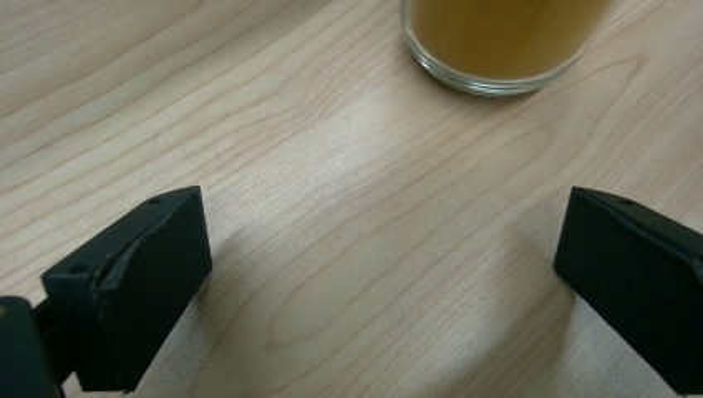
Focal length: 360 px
Depth estimate for the surface at column 286, row 57, please. (in inches) Leave out the unit.
=> 6.3
Along the viewing direction, how far away is the surface at column 286, row 29, in inches? Leave out the unit.
=> 6.6
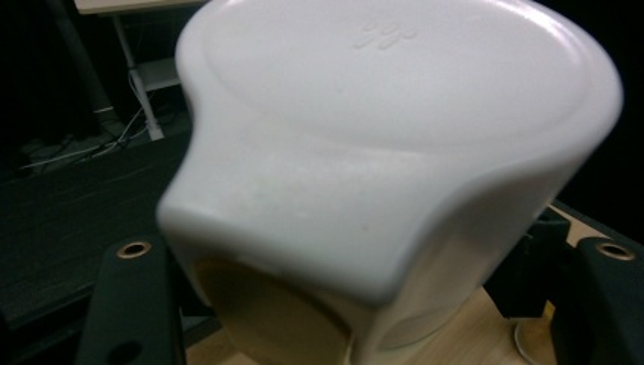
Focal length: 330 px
Depth estimate for the surface at column 131, row 110, please. (in inches) Leave out the unit.
=> 87.1
Along the viewing direction, how far away is the surface at column 102, row 136, in inches? Leave out the unit.
=> 82.9
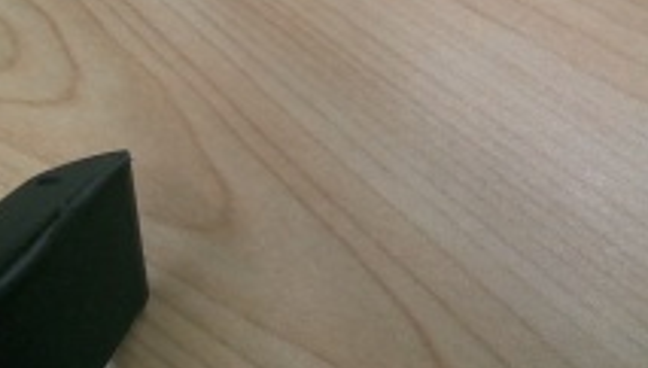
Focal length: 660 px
Depth estimate for the surface at column 339, row 153, please. (in inches) Leave out the unit.
=> 5.3
Along the viewing direction, how far away is the surface at column 354, row 65, in inches? Leave out the unit.
=> 5.6
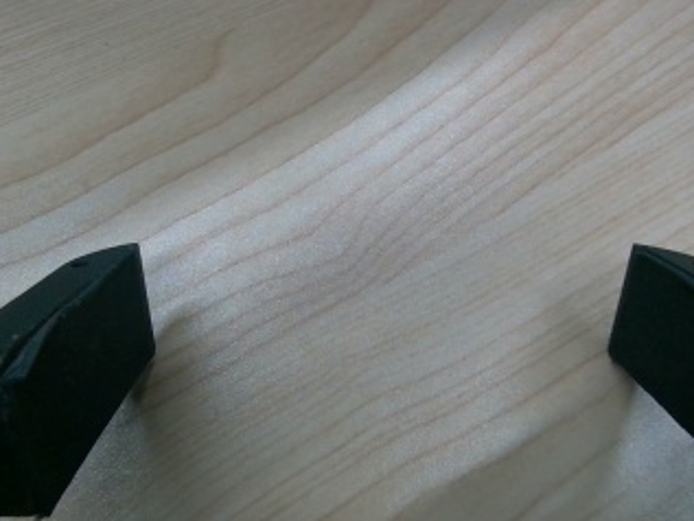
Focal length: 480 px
Depth estimate for the surface at column 329, row 239, please. (in inches) Leave out the unit.
=> 5.7
Along the viewing direction, how far away is the surface at column 408, row 224, in inches? Leave out the unit.
=> 5.8
